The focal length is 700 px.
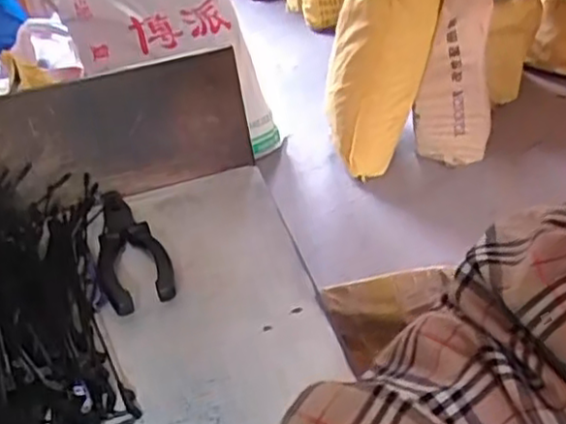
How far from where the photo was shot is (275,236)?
0.54 metres

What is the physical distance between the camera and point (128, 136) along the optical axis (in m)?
0.61

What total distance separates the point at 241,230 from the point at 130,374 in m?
0.16

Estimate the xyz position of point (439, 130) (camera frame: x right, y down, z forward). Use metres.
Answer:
(0.469, -0.246, 2.080)

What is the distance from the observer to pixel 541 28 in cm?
242.6

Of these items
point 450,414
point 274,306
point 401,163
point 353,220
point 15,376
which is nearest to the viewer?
point 450,414

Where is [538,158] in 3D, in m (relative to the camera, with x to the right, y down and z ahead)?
(0.791, -0.167, 2.142)

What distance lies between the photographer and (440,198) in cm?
199.7

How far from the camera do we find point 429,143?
214.2cm

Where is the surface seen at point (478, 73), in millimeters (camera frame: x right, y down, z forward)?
(544, -388, 1932)

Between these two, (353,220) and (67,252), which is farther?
(353,220)

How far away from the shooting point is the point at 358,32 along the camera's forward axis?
6.288 feet

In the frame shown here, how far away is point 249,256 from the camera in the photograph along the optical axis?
1.735 feet

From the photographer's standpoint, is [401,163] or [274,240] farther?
[401,163]

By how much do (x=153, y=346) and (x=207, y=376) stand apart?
0.157ft

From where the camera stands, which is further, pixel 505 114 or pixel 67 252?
pixel 505 114

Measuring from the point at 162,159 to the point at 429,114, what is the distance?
1536 millimetres

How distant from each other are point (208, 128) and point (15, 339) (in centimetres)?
26.6

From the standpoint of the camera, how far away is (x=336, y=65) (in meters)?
2.03

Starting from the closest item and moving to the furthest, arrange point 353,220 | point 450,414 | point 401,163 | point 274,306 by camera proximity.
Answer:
point 450,414, point 274,306, point 353,220, point 401,163

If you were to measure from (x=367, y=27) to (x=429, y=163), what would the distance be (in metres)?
0.56

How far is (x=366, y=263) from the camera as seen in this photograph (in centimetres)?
184.8

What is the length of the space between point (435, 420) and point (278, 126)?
2062 millimetres
